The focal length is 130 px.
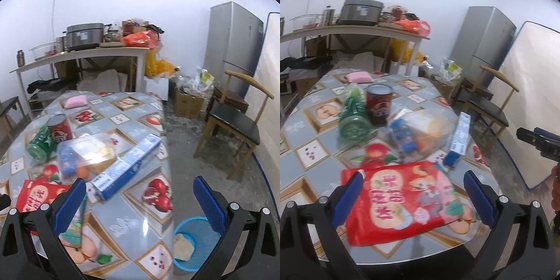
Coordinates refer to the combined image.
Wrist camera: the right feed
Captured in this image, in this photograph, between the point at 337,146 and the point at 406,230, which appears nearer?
the point at 406,230

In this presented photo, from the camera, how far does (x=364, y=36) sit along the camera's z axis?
3.752ft

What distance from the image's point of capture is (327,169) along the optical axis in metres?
0.200

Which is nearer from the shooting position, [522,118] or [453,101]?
[522,118]

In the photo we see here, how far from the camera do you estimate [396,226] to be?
6.47 inches

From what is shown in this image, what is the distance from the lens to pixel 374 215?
0.168 metres

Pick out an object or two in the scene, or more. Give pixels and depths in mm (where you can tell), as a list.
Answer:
- desk (294, 133)
- blue-and-white carton (458, 138): 318 mm
- green plastic bottle (355, 116): 225 mm
- pink sponge (358, 77): 459 mm
- upright red can (378, 103): 280 mm
- clear plastic bag (420, 131)

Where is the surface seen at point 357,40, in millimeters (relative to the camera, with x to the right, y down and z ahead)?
(-761, -1244, 1152)

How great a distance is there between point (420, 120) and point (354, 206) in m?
0.229

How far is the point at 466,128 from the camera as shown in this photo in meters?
0.358

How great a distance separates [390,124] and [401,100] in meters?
0.206

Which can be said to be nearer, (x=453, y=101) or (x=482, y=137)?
(x=482, y=137)

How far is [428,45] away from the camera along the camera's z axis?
68.51 inches

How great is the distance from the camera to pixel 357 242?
0.435 feet

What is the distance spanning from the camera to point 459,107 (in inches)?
67.15

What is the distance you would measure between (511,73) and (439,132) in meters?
1.742

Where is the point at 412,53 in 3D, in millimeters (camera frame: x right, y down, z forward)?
(-44, -544, 708)

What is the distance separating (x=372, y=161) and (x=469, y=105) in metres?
0.904
